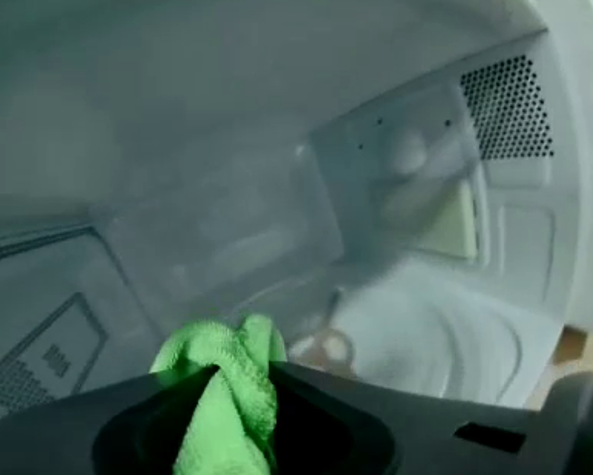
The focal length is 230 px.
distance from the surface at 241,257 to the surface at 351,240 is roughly 14.6 centimeters
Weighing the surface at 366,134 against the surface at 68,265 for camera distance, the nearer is the surface at 68,265.
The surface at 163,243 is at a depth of 23.1 centimeters.
